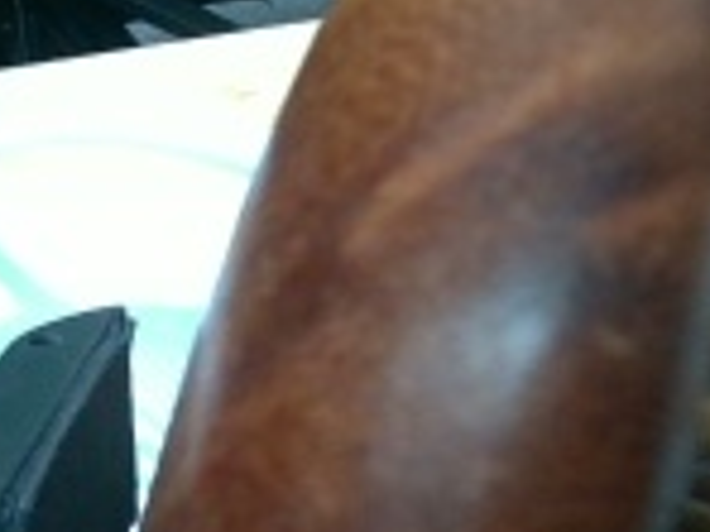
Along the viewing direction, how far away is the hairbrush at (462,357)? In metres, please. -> About 0.055 m.
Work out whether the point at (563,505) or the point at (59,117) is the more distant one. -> The point at (59,117).
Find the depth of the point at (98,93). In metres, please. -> About 0.466 m.
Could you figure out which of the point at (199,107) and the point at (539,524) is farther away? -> The point at (199,107).
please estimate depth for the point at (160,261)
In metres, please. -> About 0.365 m.
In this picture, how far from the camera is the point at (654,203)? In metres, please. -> About 0.055 m.
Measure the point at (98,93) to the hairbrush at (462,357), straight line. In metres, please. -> About 0.436 m.
